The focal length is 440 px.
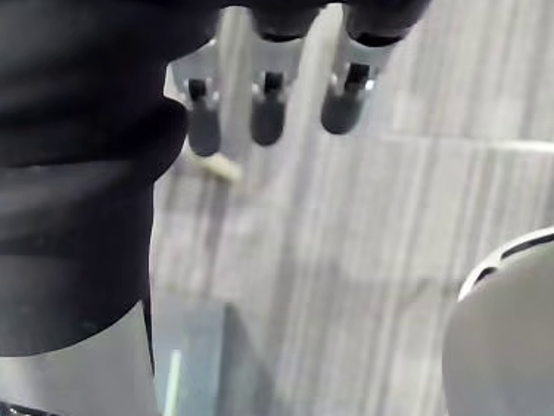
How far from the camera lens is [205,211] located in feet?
2.303

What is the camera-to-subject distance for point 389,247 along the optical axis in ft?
1.945

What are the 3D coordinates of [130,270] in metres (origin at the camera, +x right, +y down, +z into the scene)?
(-0.024, 0.010, 0.072)

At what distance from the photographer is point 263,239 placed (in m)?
0.661

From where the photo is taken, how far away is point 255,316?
2.141ft

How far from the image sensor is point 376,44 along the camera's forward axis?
127 mm

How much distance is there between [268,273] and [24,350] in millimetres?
590

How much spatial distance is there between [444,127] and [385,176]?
0.096m

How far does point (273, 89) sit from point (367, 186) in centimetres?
46.9

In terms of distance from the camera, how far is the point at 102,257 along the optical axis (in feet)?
0.215

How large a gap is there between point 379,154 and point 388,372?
0.285 metres

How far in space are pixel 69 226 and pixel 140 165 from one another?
0.012 m

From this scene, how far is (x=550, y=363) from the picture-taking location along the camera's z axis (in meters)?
0.130

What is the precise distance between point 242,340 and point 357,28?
1.867 feet

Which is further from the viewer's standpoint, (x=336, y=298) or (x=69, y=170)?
(x=336, y=298)

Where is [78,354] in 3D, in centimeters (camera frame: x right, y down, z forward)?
(-3.2, 2.4, 7.2)

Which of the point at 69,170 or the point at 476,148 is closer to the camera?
the point at 69,170

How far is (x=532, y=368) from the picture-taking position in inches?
5.26

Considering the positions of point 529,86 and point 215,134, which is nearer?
point 215,134

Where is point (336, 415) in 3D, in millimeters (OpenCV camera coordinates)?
(78, 274, 596)

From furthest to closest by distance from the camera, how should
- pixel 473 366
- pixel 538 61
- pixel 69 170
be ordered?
pixel 538 61 → pixel 473 366 → pixel 69 170

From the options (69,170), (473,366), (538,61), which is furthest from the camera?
(538,61)

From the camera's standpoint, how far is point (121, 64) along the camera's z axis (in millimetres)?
51
